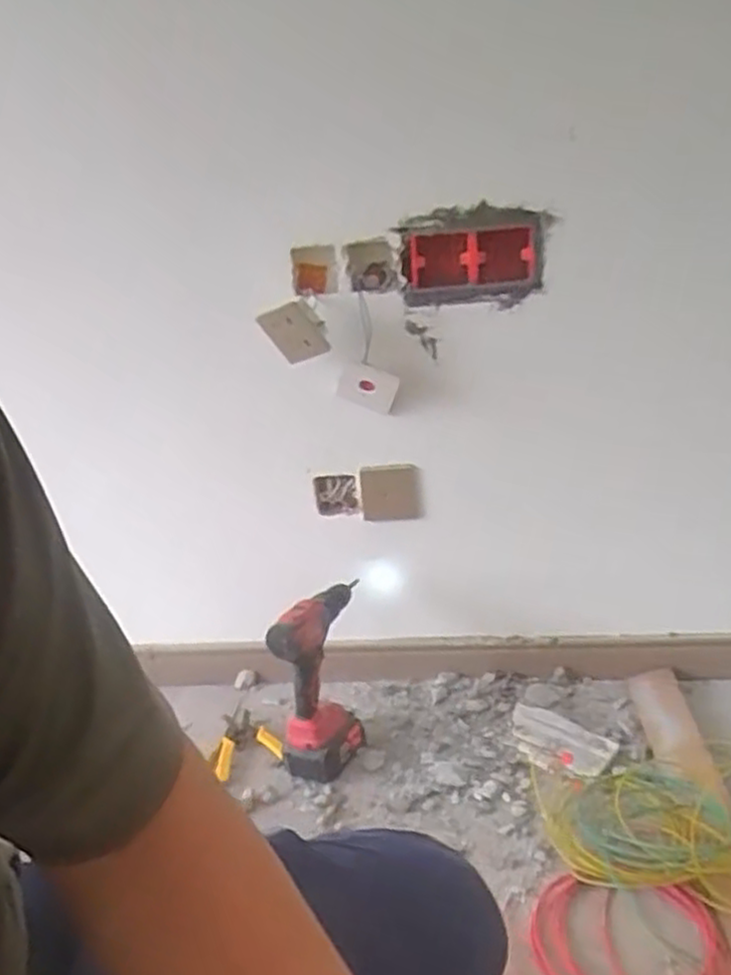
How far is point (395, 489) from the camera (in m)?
1.210
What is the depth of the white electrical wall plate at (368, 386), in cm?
115.7
